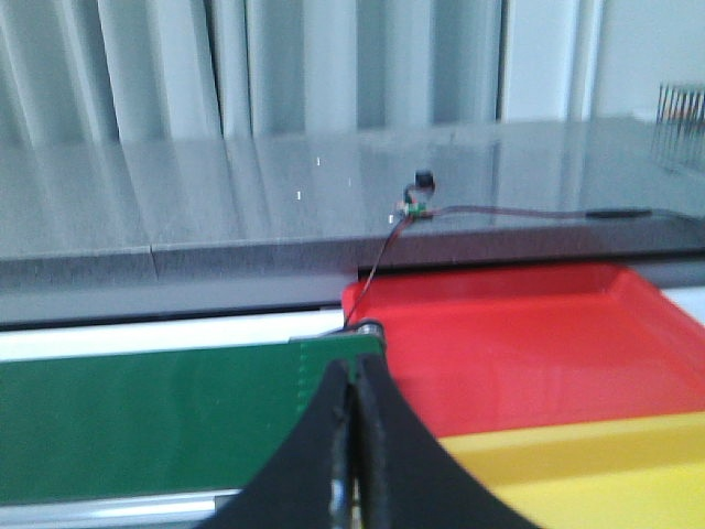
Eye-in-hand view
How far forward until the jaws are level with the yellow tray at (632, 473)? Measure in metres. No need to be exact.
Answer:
About 0.21 metres
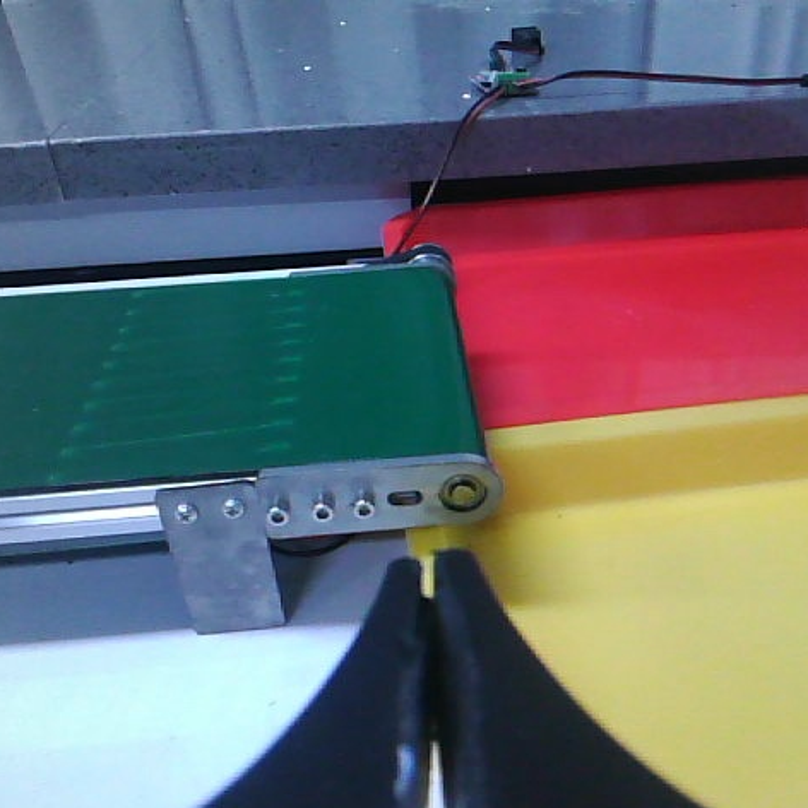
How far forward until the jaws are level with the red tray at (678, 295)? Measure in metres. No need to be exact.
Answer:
About 0.41 metres
